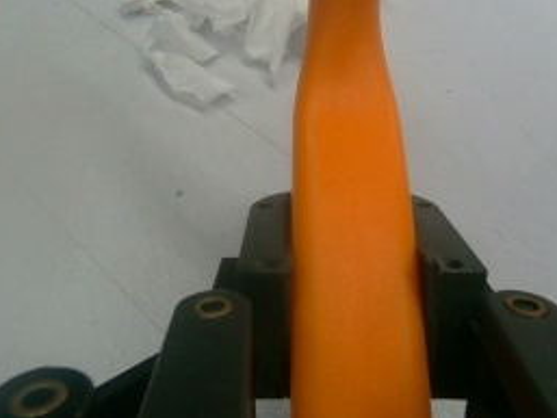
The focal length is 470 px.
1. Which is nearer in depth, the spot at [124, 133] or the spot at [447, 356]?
It's the spot at [447, 356].
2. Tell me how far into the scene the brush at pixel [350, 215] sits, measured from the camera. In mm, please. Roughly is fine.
Maybe 86 millimetres.
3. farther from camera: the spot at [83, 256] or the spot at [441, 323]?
I'd go with the spot at [83, 256].
